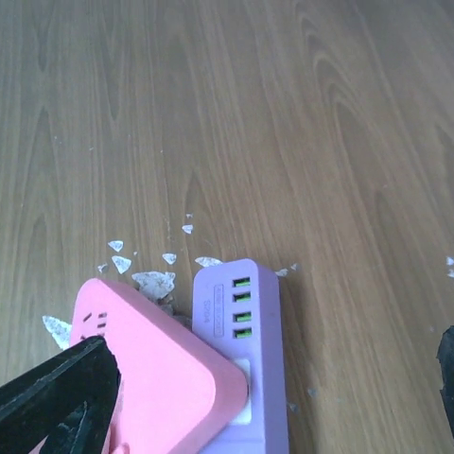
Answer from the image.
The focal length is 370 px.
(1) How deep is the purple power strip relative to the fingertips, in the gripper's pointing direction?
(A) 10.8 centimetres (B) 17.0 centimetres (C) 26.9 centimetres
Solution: A
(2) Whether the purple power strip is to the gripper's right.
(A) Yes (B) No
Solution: B
